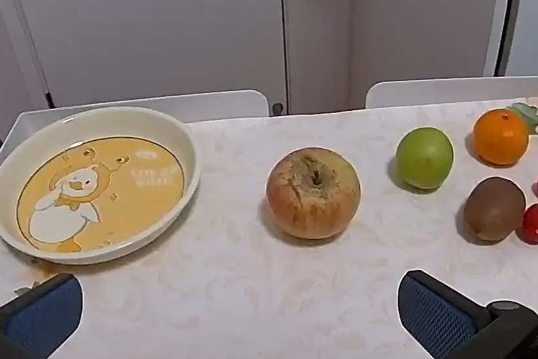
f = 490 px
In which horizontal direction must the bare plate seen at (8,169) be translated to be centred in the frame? right
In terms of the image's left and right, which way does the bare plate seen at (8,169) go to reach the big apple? right
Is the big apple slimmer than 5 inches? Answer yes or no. yes
